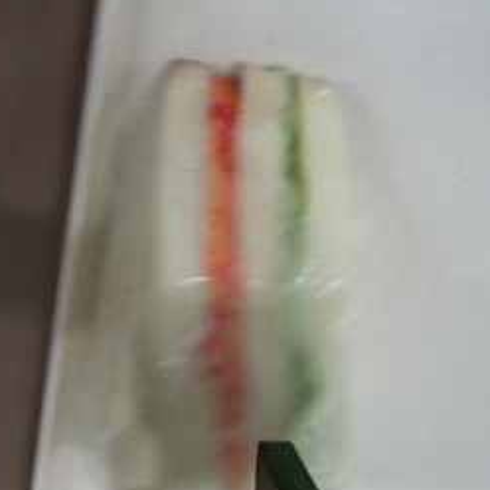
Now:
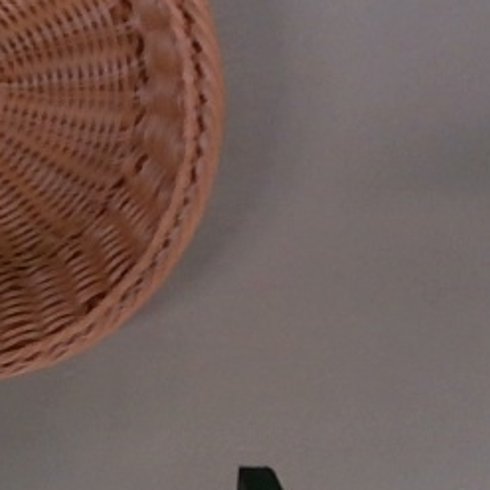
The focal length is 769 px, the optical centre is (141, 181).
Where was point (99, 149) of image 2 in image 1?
out of view
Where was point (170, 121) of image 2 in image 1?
out of view
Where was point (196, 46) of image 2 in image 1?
out of view
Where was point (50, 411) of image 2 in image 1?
out of view
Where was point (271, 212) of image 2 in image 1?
out of view
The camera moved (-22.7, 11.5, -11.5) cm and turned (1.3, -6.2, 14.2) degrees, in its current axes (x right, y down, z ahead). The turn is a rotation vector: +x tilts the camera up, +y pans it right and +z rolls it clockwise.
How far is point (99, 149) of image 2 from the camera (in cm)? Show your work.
Match in image 1: out of view, so can't triangulate
Estimated depth ≈ 39.3 cm
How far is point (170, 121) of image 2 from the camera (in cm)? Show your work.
Match in image 1: out of view, so can't triangulate
Estimated depth ≈ 35.8 cm
